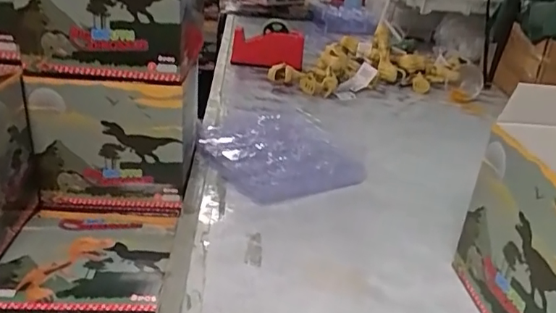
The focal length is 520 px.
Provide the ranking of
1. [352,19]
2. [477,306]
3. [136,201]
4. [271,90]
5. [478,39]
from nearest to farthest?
[477,306] → [136,201] → [271,90] → [478,39] → [352,19]

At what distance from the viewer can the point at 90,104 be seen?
0.729 m

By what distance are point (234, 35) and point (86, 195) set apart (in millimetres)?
811

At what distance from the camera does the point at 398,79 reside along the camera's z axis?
1438 millimetres

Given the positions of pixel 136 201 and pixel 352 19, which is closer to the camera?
pixel 136 201

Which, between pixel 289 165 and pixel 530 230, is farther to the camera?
pixel 289 165

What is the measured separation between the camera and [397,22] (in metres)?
1.776

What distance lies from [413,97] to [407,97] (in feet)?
0.059

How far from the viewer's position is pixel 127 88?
0.715 m

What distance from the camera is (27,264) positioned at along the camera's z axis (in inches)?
25.70

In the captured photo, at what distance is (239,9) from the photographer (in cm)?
213.4

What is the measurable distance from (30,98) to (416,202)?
1.892 ft

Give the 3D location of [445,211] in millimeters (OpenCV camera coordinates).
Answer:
(241, 80, 753)

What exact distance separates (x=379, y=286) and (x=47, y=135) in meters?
0.497

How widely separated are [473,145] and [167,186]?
0.560 metres

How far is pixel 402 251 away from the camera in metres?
0.707

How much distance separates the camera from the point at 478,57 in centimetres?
182.3

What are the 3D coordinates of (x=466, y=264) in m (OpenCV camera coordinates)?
(0.233, 0.133, 0.644)

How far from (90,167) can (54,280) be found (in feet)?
0.607

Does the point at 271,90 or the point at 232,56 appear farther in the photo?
the point at 232,56

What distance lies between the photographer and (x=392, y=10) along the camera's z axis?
175.0 centimetres

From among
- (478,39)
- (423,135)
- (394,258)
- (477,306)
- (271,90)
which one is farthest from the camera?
(478,39)

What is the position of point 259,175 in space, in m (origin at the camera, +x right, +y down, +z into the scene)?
(-0.028, 0.029, 0.800)
